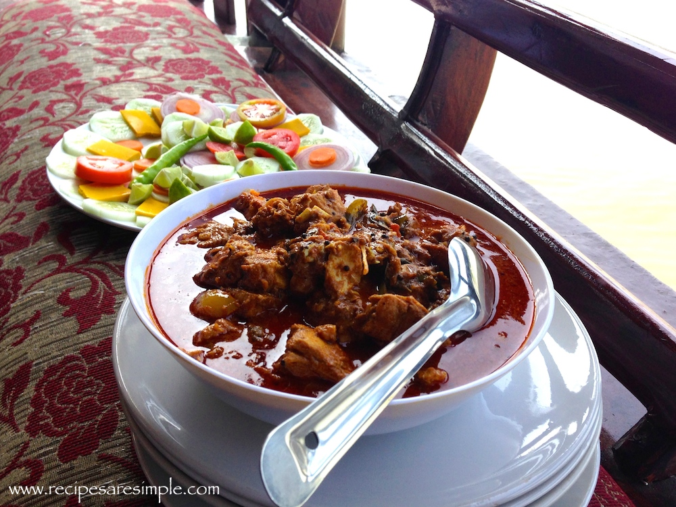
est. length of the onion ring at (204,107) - 6 cm
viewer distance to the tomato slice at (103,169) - 62 cm
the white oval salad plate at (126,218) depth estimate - 58 cm
